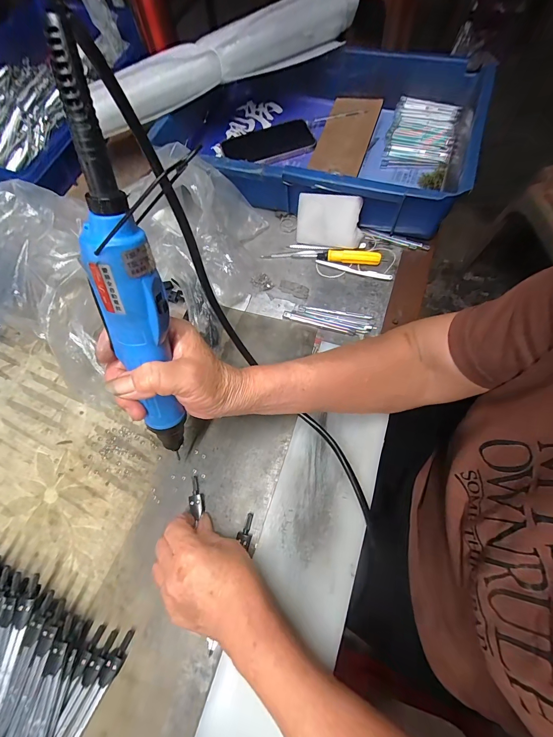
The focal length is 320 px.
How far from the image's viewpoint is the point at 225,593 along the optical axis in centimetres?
24.3

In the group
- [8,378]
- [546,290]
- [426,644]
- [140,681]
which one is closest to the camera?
[546,290]

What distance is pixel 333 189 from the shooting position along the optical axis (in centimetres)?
38.4

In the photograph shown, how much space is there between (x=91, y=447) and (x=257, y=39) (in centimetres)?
56.1

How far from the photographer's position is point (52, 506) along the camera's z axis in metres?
0.338

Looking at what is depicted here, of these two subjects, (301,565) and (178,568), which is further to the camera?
(301,565)

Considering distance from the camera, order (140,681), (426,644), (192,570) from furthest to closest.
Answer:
(426,644)
(140,681)
(192,570)

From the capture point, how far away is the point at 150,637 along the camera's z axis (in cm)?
28.7

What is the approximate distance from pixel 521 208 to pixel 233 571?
94.7cm

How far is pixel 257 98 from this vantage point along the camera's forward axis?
534 mm

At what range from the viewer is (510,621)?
208 mm

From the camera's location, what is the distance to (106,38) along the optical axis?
494 millimetres

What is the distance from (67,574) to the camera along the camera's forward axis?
1.026 ft

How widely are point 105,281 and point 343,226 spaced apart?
0.323m

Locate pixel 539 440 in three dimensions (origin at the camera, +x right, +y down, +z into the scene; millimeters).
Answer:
(176, 48, 211)

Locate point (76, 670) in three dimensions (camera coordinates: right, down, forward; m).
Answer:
(-0.175, 0.265, 0.276)

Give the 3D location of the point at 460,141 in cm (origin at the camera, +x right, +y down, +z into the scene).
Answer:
(26.7, -33.0, 45.8)

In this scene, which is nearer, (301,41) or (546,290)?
(546,290)

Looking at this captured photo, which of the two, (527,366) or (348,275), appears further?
(348,275)

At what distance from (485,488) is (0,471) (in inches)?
19.21

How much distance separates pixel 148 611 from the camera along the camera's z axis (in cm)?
29.6

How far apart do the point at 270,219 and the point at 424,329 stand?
28.7cm

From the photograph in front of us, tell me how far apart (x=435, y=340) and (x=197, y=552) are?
10.49 inches
